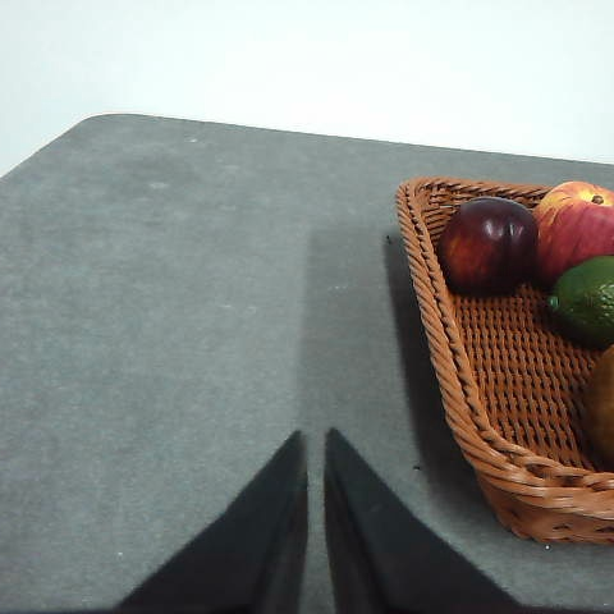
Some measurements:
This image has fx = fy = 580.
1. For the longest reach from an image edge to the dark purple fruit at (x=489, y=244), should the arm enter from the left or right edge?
Left.
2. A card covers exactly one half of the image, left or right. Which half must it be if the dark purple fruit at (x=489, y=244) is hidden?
Right.
